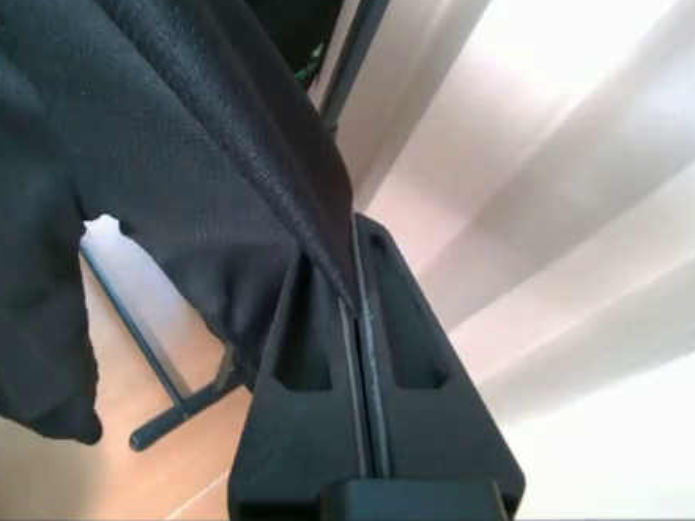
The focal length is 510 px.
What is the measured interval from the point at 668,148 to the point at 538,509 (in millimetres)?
670

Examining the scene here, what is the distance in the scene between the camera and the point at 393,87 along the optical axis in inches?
28.55

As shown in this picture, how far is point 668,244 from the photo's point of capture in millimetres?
544

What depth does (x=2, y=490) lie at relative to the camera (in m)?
0.854

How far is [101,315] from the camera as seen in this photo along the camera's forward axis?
1.066 m

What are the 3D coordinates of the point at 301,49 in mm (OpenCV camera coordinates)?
(-63, -288, 682)

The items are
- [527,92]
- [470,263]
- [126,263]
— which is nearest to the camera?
[527,92]

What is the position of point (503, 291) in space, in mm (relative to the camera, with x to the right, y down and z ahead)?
(212, 43, 719)

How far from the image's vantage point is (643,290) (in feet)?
1.940

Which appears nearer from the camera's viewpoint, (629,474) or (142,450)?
(629,474)

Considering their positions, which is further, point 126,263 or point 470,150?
point 126,263

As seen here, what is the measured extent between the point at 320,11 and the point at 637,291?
1.664 ft

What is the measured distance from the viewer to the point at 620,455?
712mm

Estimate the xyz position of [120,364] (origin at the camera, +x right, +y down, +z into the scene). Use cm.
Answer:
(-48.0, 22.0, 103.7)

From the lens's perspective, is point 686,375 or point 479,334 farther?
point 479,334

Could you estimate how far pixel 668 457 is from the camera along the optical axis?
65.8 centimetres

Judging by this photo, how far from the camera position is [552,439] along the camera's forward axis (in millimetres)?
781

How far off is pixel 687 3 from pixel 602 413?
48.6 centimetres

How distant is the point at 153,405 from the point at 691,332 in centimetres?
91.7

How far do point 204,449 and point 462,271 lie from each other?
640 mm

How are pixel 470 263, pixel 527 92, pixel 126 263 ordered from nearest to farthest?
pixel 527 92
pixel 470 263
pixel 126 263

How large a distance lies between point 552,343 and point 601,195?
0.797 feet

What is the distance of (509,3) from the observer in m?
0.510
